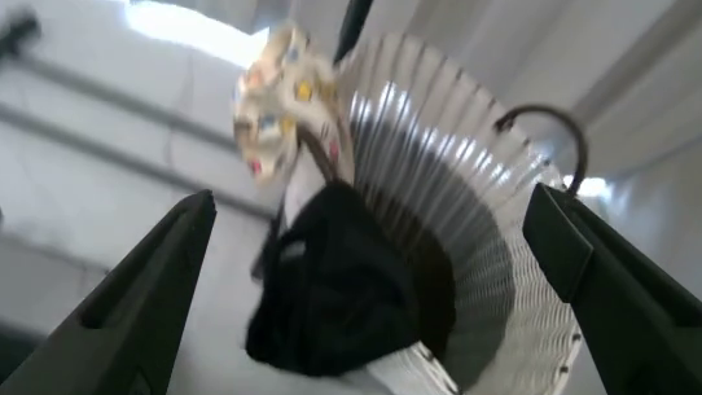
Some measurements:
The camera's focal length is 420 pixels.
> distance from camera to pixel (334, 219)? In inches, please. Roughly is fine.
approximately 14 inches
> distance from camera to pixel (396, 158)? In inches, please. Roughly is fine.
approximately 31 inches
> distance from camera to pixel (595, 189)? In inches, please. Roughly is fine.
approximately 52 inches
> distance from camera to pixel (108, 213)? In inches, please. Roughly is fine.
approximately 32 inches
> distance from camera to pixel (110, 132)? In inches, please. Roughly is fine.
approximately 35 inches
> distance from camera to pixel (435, 267)? In inches, please. Roughly is fine.
approximately 33 inches
